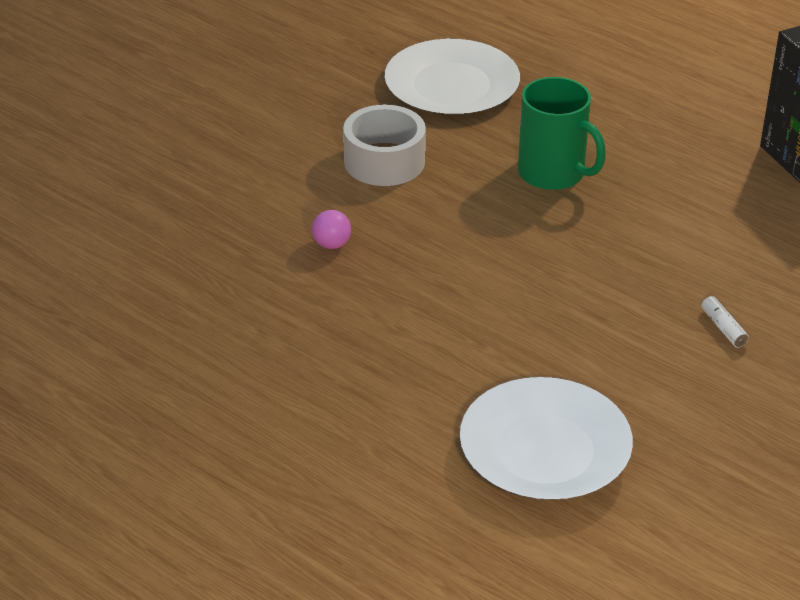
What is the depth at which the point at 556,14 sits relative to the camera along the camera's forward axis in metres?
2.346

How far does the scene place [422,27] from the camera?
2.321 meters

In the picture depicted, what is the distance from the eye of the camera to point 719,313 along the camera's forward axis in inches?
73.48

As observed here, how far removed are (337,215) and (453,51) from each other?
0.402 m

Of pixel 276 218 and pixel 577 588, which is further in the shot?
pixel 276 218

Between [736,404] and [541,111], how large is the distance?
1.367 feet

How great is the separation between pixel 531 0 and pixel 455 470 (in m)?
0.871

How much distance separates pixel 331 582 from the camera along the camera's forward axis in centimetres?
161.0

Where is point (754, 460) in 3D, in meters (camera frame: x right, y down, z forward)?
(0.342, 0.155, 1.728)

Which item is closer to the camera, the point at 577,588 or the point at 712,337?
the point at 577,588

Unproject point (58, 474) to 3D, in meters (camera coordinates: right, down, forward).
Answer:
(-0.326, 0.166, 1.710)

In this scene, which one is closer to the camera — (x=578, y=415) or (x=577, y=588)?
(x=577, y=588)

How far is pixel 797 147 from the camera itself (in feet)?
6.729

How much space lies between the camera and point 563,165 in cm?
203.6

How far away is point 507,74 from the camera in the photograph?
221.5 cm

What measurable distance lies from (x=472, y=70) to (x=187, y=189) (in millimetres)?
413

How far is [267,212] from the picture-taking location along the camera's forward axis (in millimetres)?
2022
